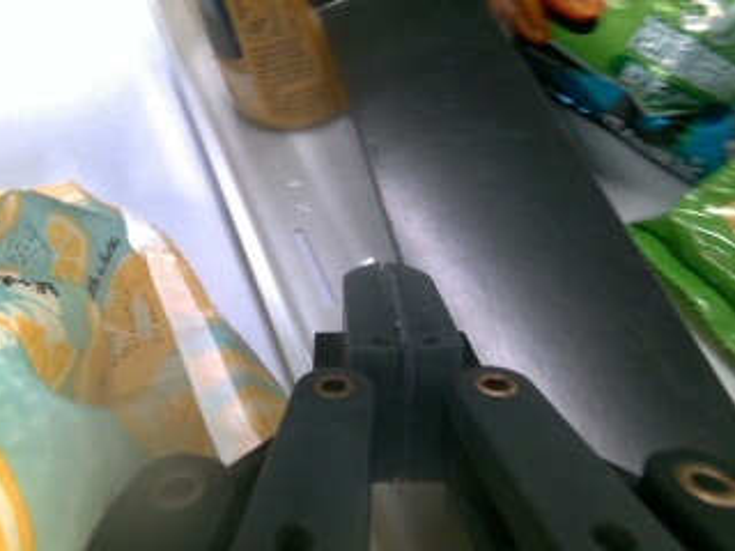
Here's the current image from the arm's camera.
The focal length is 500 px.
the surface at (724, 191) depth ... 149 mm.
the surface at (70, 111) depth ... 241 mm.
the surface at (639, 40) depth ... 140 mm.
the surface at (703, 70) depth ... 138 mm.
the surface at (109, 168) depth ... 218 mm.
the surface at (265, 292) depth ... 178 mm.
